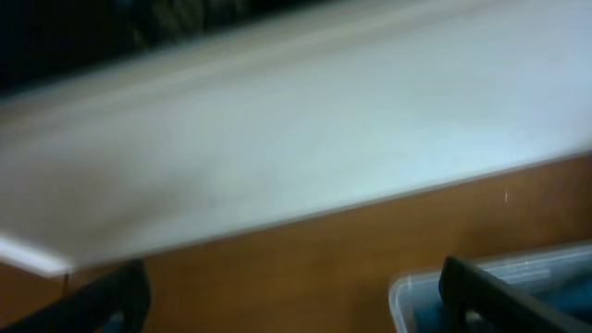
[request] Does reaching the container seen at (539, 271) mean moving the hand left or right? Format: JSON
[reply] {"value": "right"}
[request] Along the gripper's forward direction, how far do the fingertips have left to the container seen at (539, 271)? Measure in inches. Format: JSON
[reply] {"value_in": 8.5}
